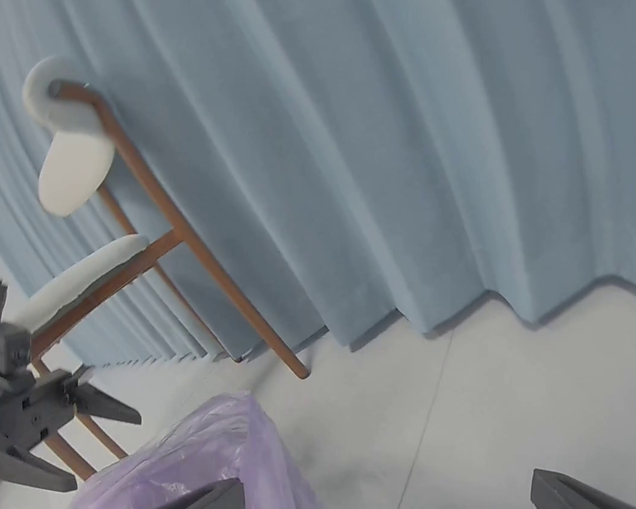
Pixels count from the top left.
Query: Give me the range from the camera to pixel <224, 103>. Measure in cm.
Result: about 50 cm
Query: So how far is pixel <629, 439> from pixel <135, 349> (cm)?
Result: about 187 cm
Query: checking depth order, pixel <135, 349> or pixel <436, 379> nearer the camera?
Result: pixel <436, 379>
Query: If I'm looking through this camera, how far away is pixel <360, 233> (cm)?
Result: about 57 cm
Query: What distance separates pixel <436, 379> from pixel <486, 282> (cm)?
Result: about 19 cm
